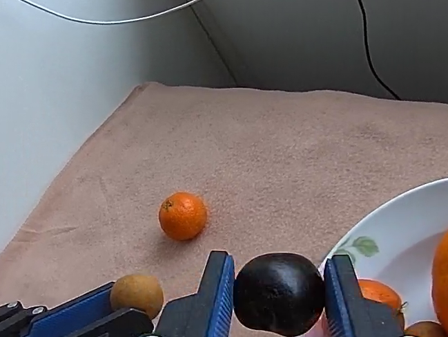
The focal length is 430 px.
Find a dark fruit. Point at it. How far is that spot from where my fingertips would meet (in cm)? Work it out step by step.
Where the fingertips would meet: at (277, 275), depth ≈ 12.9 cm
Dark fruit: at (279, 294), depth ≈ 11.3 cm
Ahead = object depth - fingertip depth = 11.3 - 12.9 = -1.6 cm
Right of the fingertips ≈ 0.0 cm
Down from the fingertips ≈ 0.1 cm
Distance = √(ahead² + right² + down²) = √((-1.6)² + 0.0² + 0.1²) = 1.6 cm
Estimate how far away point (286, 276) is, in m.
0.12
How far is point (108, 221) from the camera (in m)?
0.38
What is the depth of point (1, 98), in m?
0.39
